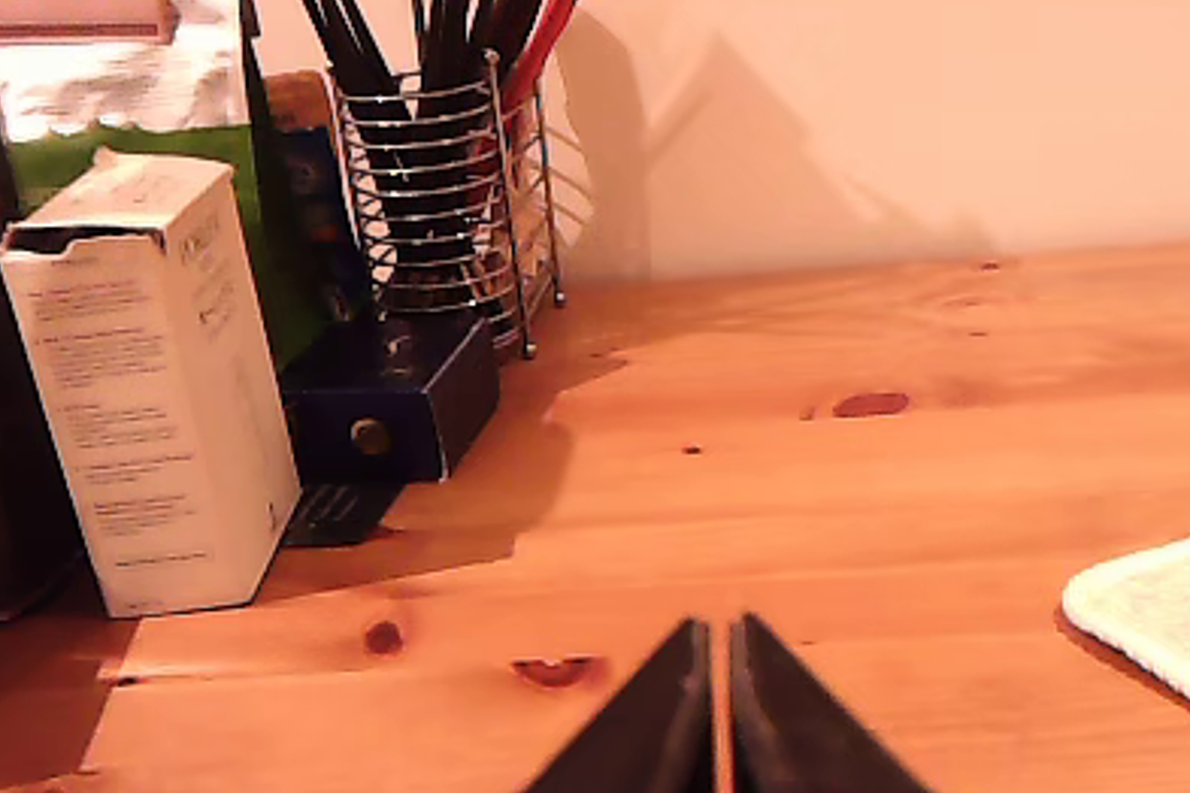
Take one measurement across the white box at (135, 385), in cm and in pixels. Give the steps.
Actual size ≈ 9.2 cm
Edges: (45, 405), (267, 357)
Apparent size = √((267 - 45)² + (405 - 357)²) = 227 px
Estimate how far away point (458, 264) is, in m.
0.73
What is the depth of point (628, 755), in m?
0.10
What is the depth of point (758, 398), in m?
0.63
